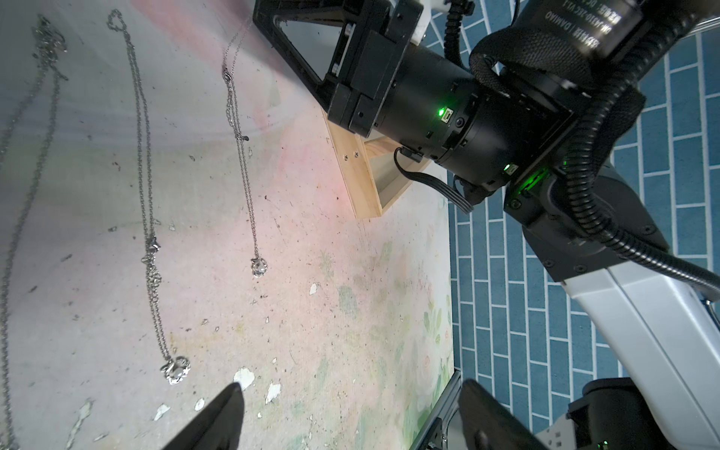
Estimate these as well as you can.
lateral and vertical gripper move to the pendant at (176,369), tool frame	Left: 11.4 cm and down: 5.6 cm.
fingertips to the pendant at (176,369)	13.6 cm.
